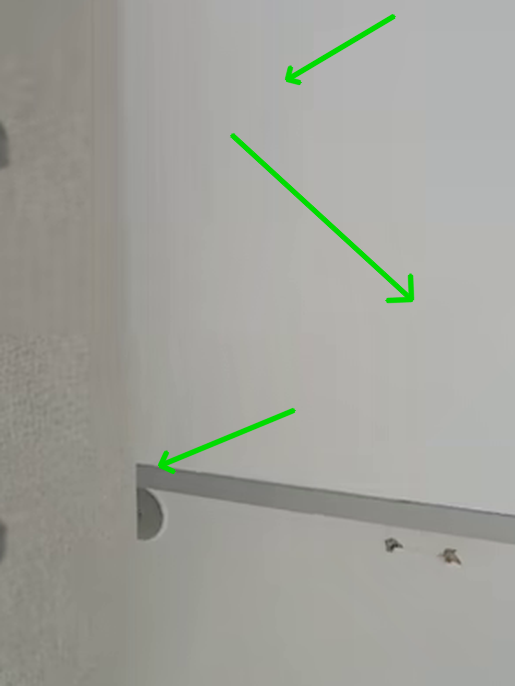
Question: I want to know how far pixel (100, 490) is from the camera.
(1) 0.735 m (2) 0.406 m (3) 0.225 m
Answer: 2

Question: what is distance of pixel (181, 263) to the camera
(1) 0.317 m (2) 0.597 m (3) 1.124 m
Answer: 2

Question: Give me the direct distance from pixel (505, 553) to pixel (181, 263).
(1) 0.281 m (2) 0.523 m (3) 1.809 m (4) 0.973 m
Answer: 1

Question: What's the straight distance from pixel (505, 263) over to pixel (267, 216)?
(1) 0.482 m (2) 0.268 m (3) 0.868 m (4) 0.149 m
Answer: 4

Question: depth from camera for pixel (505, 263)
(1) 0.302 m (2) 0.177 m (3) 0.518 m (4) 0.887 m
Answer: 3

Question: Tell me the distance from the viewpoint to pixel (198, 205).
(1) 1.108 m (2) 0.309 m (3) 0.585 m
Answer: 3

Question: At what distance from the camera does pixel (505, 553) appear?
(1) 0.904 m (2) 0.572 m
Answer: 2

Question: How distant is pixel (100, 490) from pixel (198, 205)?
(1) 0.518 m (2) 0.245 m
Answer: 2

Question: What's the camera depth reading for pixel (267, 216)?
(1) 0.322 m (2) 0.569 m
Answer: 2

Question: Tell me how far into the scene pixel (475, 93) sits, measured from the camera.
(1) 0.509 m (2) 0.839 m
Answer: 1

